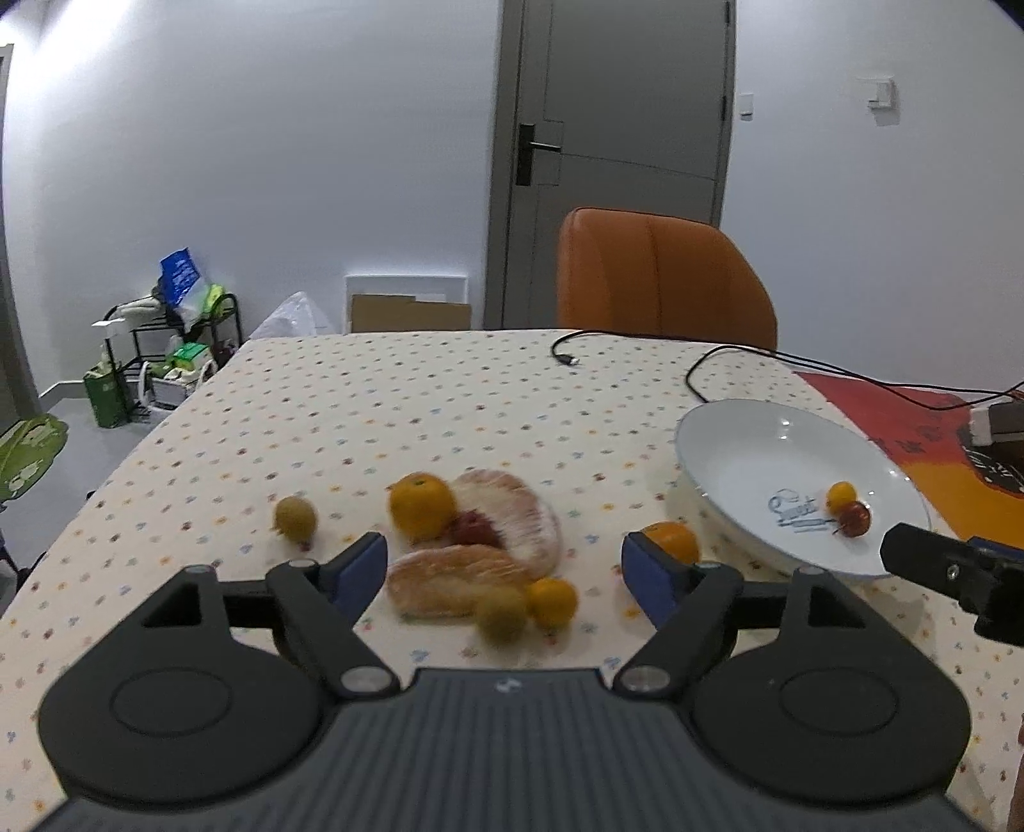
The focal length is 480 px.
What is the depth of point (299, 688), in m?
0.054
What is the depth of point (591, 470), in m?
0.334
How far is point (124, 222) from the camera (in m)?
1.391
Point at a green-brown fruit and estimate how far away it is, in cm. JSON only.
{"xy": [293, 515], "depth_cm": 24.3}
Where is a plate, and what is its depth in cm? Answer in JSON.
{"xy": [766, 463], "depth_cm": 33.7}
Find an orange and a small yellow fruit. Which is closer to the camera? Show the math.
Orange: at (421, 504), depth: about 25.3 cm
Small yellow fruit: at (552, 599), depth: about 20.9 cm
Comparison: 20.9 < 25.3
Closer to the camera: small yellow fruit
